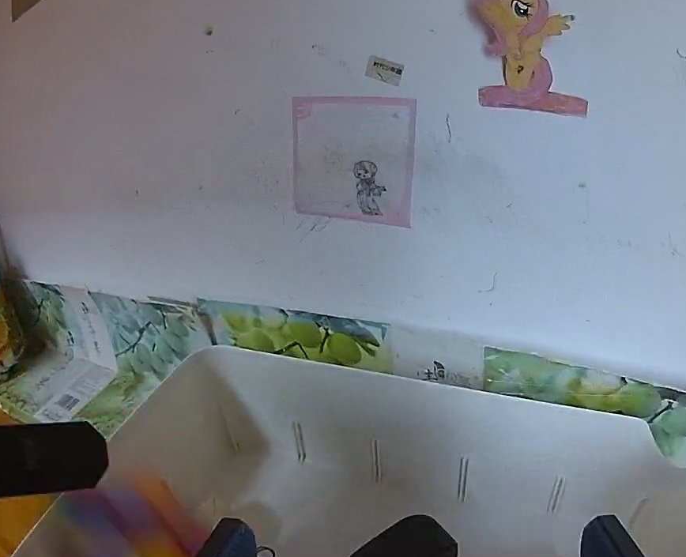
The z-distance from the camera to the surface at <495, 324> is 25.7 centimetres.
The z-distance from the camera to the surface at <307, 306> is 31.4 centimetres.
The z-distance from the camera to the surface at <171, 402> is 28.9 centimetres.
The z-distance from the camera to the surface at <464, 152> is 23.0 centimetres.
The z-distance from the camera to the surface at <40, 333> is 53.7 centimetres.
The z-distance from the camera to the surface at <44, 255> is 45.0 centimetres.
